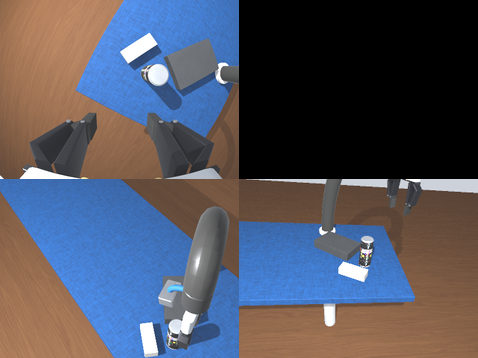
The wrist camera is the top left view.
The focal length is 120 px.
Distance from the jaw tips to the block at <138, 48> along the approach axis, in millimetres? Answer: 240 millimetres
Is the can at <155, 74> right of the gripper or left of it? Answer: Right
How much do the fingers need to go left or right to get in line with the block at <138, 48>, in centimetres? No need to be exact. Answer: 5 centimetres to the right
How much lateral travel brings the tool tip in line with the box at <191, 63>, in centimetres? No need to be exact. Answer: 24 centimetres to the right
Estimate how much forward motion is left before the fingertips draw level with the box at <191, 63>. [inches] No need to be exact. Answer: 9 inches
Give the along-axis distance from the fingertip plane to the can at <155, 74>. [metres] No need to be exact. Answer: 0.14 metres
